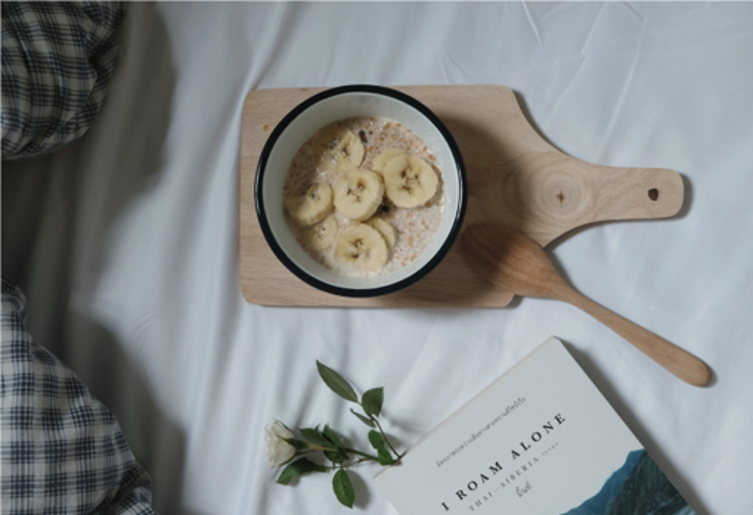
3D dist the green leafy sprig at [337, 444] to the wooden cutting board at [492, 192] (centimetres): 19.4
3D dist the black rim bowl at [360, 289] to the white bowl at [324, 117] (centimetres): 11.5
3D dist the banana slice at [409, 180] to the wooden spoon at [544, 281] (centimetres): 10.7
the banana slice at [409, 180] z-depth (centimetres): 51.9
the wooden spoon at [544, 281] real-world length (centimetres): 18.2
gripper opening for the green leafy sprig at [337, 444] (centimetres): 6.3
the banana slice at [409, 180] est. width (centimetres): 3.3
